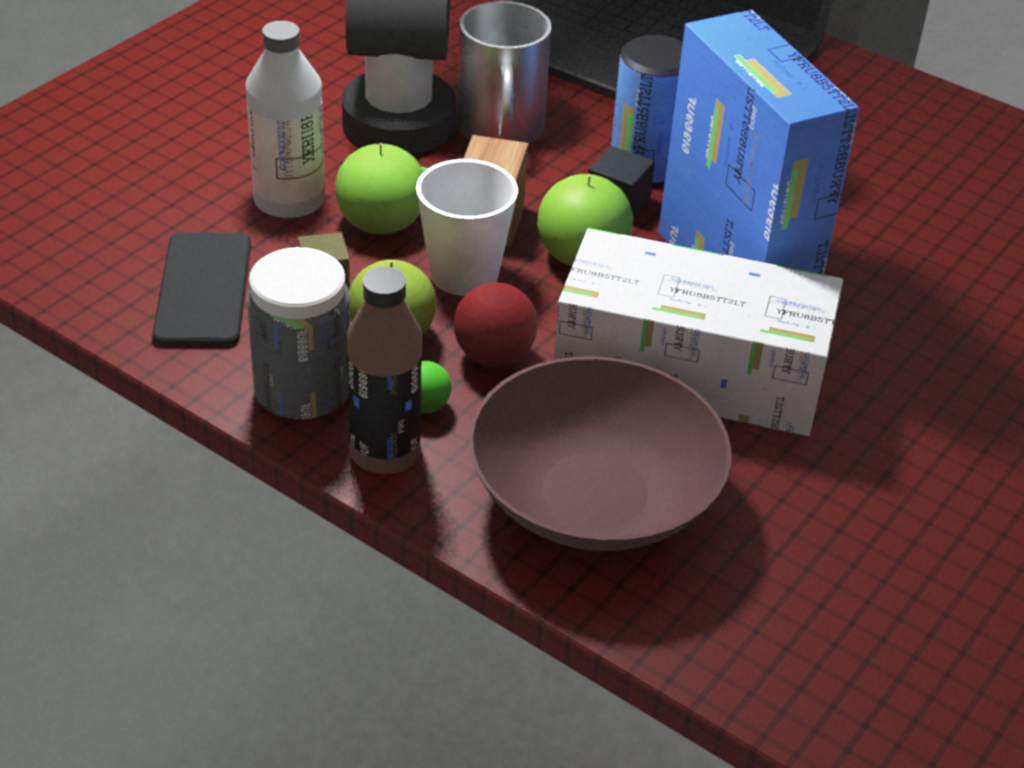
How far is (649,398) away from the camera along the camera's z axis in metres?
1.286

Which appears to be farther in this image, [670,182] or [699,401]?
[670,182]

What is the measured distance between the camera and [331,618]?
2.307m

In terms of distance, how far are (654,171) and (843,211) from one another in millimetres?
175

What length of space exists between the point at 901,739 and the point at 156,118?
90.7cm

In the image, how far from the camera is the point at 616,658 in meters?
1.141

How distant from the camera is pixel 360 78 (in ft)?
5.247

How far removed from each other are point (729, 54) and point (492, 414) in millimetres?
343

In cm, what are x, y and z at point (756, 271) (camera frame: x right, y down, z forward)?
(19.2, -8.8, 132.9)

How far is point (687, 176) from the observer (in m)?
1.422

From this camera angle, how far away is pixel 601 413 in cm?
129.4

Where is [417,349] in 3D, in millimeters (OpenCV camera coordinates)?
(-67, -24, 1199)

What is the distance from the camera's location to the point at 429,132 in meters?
1.557

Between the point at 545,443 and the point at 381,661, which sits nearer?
the point at 545,443

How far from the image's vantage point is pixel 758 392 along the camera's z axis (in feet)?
4.253

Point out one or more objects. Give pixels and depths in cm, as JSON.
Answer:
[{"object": "cup", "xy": [465, 239], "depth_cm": 137.0}, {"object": "bottle", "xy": [285, 126], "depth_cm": 142.7}]

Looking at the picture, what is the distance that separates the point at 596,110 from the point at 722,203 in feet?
0.985

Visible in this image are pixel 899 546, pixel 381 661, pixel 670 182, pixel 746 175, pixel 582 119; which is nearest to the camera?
pixel 899 546
